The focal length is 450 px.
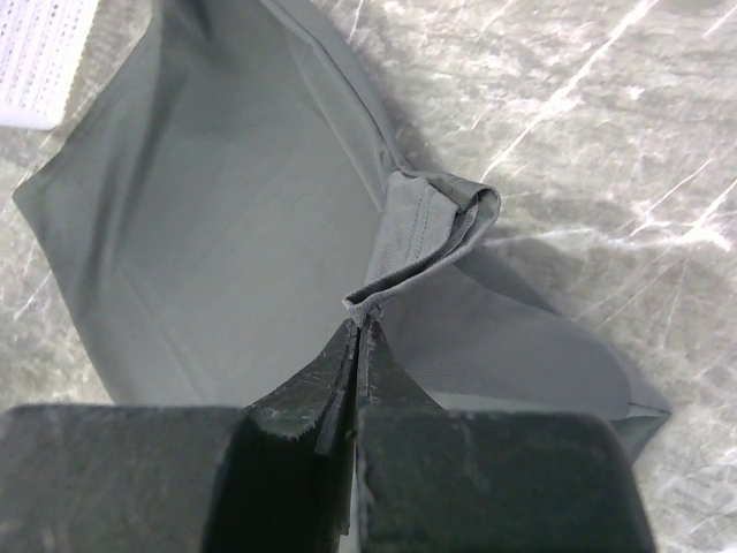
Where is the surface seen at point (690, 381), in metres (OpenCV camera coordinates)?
(0.180, 0.062, 0.257)

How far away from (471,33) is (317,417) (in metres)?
0.33

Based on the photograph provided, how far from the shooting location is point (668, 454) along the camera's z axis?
0.26 meters

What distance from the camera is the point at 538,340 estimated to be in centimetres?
27.8

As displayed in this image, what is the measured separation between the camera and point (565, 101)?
0.30 meters

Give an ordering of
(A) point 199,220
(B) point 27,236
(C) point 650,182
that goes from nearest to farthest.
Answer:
(C) point 650,182 < (A) point 199,220 < (B) point 27,236

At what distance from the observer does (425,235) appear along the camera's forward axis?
0.16 metres

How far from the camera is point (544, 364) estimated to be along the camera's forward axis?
27.3 cm

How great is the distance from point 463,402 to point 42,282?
19.32 inches

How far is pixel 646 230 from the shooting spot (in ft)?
0.89

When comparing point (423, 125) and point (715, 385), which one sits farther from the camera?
point (423, 125)

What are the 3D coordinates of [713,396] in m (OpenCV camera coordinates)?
(0.189, 0.069, 0.252)

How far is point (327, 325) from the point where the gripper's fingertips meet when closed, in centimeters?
20.8

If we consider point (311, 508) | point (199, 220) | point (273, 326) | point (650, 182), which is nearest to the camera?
point (311, 508)

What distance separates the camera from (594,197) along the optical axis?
0.937 feet

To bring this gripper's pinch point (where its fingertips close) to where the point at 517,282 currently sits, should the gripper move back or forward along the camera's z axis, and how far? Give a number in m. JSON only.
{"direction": "forward", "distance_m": 0.148}

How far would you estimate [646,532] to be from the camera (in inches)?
1.14

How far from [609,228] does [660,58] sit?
4.32 inches

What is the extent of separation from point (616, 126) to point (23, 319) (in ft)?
2.02

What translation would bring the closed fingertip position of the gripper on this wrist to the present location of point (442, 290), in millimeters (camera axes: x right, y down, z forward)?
(48, -8, 145)

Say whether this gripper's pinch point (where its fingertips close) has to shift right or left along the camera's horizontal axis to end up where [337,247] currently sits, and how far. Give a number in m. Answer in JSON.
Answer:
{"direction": "left", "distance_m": 0.026}

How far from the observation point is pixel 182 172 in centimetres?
43.0

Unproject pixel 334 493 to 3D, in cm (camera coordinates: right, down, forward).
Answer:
(-0.6, 3.3, 6.7)

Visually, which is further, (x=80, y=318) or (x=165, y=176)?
(x=80, y=318)

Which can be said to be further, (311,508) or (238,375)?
(238,375)

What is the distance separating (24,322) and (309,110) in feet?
1.36

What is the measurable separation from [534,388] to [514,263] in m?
0.08
